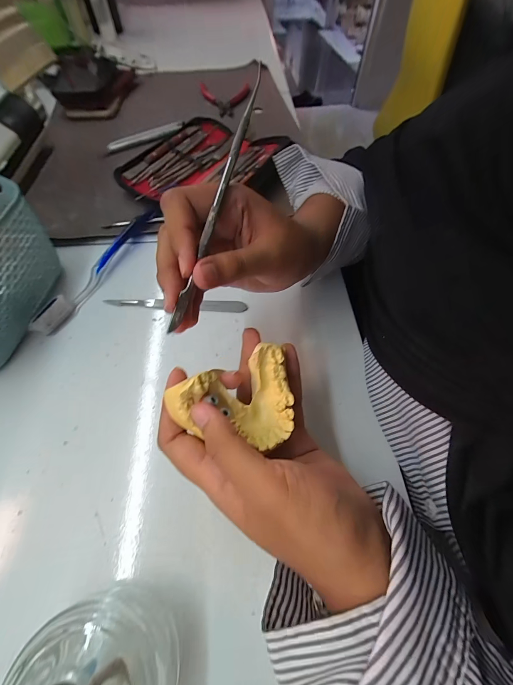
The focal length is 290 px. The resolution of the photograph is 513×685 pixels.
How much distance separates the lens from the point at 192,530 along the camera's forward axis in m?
0.197

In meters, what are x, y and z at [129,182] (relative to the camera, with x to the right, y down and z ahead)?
(-0.156, -0.197, 0.358)

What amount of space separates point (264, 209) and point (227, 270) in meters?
0.052

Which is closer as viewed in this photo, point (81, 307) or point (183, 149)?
point (81, 307)

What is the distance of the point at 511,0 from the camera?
2.793 feet

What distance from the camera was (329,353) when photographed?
270 mm

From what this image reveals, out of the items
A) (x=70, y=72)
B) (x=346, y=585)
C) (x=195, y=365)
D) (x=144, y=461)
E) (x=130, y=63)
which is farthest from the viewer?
(x=70, y=72)

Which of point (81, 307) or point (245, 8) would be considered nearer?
point (81, 307)

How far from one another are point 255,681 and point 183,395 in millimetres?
157

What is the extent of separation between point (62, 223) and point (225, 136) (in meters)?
0.263

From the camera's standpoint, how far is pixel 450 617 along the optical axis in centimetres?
12.4

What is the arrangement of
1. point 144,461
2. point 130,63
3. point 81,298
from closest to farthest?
point 144,461
point 81,298
point 130,63

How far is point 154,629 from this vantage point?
0.163 meters

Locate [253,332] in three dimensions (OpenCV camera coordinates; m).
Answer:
(-0.002, -0.006, 0.188)

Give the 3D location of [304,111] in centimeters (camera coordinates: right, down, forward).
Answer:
(32.3, -154.1, 194.3)

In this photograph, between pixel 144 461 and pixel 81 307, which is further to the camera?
pixel 81 307

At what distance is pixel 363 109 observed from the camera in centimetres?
214.1

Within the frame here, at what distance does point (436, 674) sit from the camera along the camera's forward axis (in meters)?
0.109

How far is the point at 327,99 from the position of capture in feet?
6.687

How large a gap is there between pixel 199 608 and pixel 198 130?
1.757 ft

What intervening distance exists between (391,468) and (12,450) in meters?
0.313

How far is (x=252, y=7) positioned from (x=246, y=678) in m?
1.478

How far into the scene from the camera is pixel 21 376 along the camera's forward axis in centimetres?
25.9
